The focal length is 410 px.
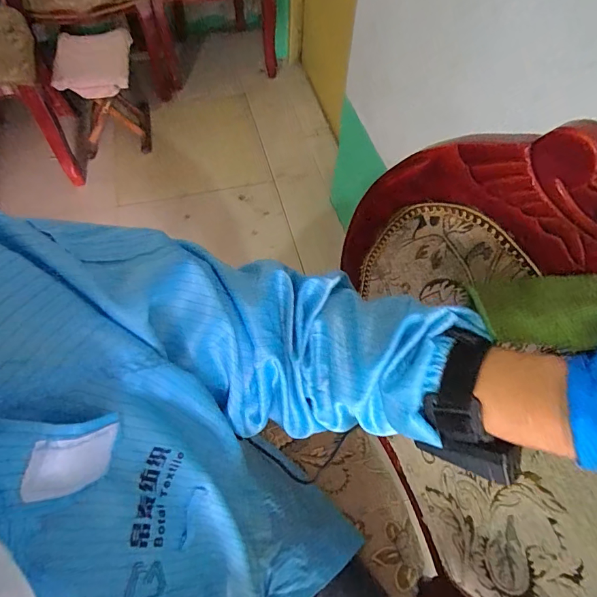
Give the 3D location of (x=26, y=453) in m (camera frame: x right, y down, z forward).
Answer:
(-0.098, 0.056, 0.145)

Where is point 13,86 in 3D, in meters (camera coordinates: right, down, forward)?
(-0.879, -0.657, 1.251)

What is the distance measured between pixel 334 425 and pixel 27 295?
211mm

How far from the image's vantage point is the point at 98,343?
0.18m

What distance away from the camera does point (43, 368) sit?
16.7cm

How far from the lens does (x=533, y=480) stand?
13.46 inches

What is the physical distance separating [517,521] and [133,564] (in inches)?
13.28

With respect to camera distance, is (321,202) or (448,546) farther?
(321,202)

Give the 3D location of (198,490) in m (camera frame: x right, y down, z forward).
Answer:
(-0.056, 0.108, 0.227)

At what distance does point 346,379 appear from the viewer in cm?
27.4

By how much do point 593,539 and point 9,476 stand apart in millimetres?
372

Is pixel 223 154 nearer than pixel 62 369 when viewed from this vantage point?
No

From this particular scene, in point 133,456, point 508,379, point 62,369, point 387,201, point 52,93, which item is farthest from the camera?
point 52,93

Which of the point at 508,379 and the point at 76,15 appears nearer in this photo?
the point at 508,379

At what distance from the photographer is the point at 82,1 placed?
63.58 inches

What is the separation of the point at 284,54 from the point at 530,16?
159.2cm

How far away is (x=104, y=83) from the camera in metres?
1.47

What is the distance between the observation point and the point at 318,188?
165.3 centimetres

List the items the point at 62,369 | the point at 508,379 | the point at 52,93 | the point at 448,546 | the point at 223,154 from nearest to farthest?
the point at 62,369
the point at 508,379
the point at 448,546
the point at 52,93
the point at 223,154

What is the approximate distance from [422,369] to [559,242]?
14.2 centimetres

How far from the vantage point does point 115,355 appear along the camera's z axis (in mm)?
190

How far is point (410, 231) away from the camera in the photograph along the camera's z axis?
38.4 cm

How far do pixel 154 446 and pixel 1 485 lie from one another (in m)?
0.07
